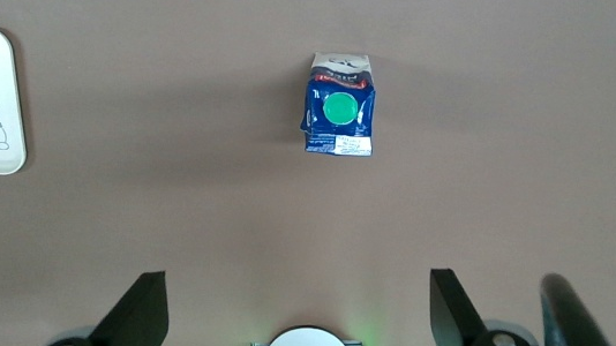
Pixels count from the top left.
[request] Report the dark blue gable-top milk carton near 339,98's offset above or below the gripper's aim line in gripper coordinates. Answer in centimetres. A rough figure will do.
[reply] Move 4 centimetres up.
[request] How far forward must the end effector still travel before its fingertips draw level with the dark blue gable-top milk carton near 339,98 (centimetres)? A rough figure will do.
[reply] 29 centimetres.
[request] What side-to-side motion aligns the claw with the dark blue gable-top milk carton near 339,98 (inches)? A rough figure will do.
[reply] 1 inch to the right.
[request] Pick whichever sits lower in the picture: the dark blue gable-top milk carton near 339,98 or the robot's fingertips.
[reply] In the picture, the robot's fingertips appear lower than the dark blue gable-top milk carton near 339,98.
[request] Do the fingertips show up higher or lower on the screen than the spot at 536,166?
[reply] The fingertips are lower in the photo.
